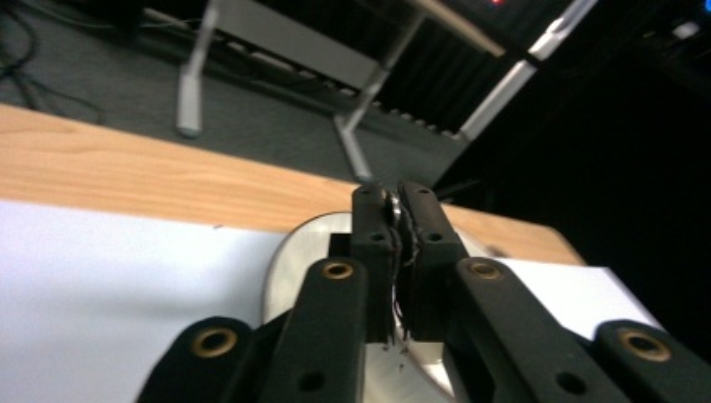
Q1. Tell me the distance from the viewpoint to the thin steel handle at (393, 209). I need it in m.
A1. Depth: 0.098 meters.

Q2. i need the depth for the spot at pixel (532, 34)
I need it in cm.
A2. That's 209.9 centimeters.

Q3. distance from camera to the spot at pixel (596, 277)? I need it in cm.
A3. Estimated at 53.0 centimeters.

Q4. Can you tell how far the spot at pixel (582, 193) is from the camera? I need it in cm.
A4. Around 123.8 centimeters.

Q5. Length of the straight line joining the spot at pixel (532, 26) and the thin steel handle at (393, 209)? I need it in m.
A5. They're about 2.424 meters apart.

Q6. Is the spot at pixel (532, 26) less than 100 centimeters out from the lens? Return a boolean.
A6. False

